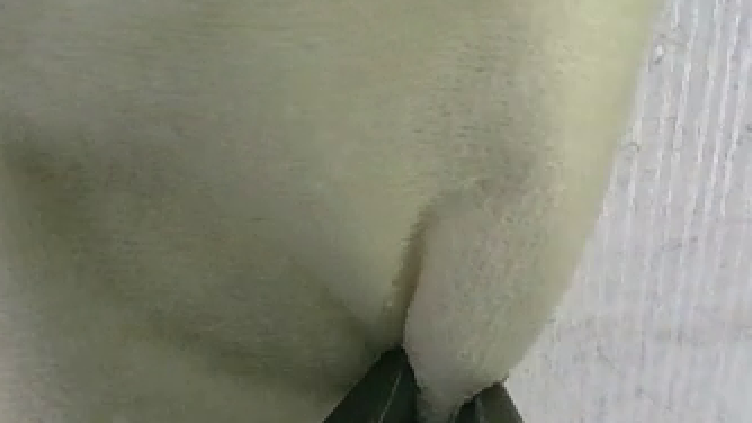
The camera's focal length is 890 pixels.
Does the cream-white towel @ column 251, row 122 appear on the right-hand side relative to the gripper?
Nope
